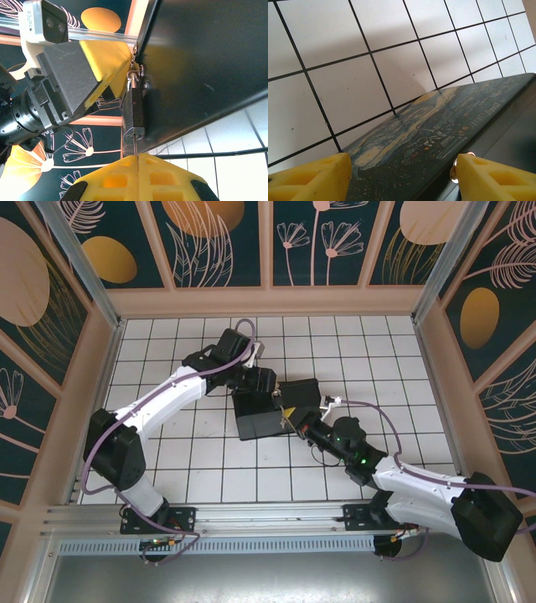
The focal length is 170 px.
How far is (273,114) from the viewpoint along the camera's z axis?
21.0cm

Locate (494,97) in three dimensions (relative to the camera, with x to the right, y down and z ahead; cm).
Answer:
(9.7, -0.5, 17.1)

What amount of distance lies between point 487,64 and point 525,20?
0.731 ft

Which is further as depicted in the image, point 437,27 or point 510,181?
point 437,27

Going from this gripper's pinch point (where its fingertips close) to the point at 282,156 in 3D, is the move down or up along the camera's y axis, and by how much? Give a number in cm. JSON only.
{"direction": "down", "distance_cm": 3.5}

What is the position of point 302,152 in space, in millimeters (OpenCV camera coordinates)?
(-131, 68, 219)

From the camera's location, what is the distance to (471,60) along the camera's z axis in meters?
0.364

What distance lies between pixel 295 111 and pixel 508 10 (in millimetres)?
543

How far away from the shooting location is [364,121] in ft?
0.844

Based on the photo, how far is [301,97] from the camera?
0.224 m

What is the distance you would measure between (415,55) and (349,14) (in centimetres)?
13.0

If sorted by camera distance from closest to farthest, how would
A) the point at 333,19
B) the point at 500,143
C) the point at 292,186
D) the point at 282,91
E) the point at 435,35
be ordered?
the point at 292,186 → the point at 500,143 → the point at 282,91 → the point at 333,19 → the point at 435,35

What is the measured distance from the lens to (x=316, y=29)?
0.782 ft

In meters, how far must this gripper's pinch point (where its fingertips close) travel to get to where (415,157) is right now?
0.050

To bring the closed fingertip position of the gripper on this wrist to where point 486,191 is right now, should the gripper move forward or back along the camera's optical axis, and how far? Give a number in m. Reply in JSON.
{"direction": "back", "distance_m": 0.032}

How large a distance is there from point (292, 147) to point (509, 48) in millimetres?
515

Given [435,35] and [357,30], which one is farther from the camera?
[435,35]

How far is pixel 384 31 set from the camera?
0.929ft

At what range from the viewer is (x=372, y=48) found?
0.272m

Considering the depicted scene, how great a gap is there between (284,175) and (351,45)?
0.743 feet

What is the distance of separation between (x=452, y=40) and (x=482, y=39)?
9.4 centimetres

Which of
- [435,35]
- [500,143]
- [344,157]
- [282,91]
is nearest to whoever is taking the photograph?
[344,157]

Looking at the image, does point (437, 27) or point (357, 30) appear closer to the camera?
point (357, 30)

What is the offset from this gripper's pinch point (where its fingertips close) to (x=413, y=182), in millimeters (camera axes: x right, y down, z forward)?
(7, 22, 21)

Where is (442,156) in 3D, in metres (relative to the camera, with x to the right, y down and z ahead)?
(0.031, 0.041, 0.125)

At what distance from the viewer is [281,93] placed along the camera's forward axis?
0.215 m

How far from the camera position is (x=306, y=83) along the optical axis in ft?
0.748
